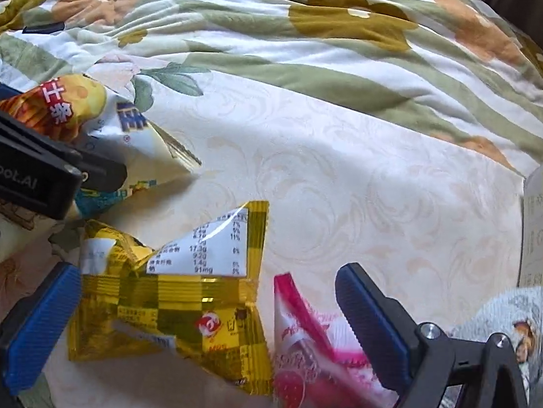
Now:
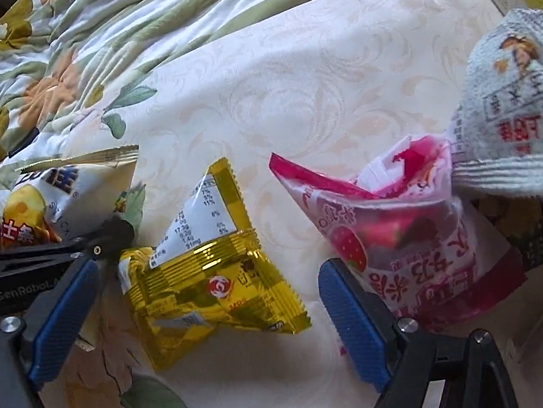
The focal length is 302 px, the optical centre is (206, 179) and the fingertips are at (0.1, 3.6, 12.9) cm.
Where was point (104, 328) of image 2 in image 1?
[9, 276]
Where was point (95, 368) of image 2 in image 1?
out of view
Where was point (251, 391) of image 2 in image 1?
out of view
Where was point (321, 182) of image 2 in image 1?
[305, 317]
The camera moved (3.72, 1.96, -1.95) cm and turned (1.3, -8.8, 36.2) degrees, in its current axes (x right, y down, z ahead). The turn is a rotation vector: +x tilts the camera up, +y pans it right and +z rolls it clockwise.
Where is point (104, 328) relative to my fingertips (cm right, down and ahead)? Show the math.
Match in image 1: (9, 276)
Lens distortion: large, but it mostly cancels out here
Corrected for the turn = (9, 276) rotated by (-1.3, 8.8, -36.2) degrees = (154, 356)
Shift in x = 154 - 104 = 50 px
Pixels from centre = 154 - 206 = -52 px
Depth = (focal length * move right - pixels from centre * move ahead) / shift = (302 * 3.72 - (-52) * (-1.95)) / 50 = (1123.44 - 101.4) / 50 = 1022.04 / 50 = 20.4 cm
Right of the camera ≈ -8.0 cm
Down from the camera ≈ 11.5 cm
From the fingertips = (right, down, depth) - fingertips = (-8.0, 11.5, 20.4) - (0.1, 3.6, 12.9) = (-8.1, 7.9, 7.5) cm
Between the fingers? no
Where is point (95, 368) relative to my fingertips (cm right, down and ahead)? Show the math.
Match in image 1: out of view, so can't triangulate
Depth ≈ 19.5 cm
Right of the camera ≈ -8.9 cm
Down from the camera ≈ 15.2 cm
From the fingertips = (right, down, depth) - fingertips = (-8.9, 15.2, 19.5) - (0.1, 3.6, 12.9) = (-9.0, 11.6, 6.6) cm
Between the fingers? no
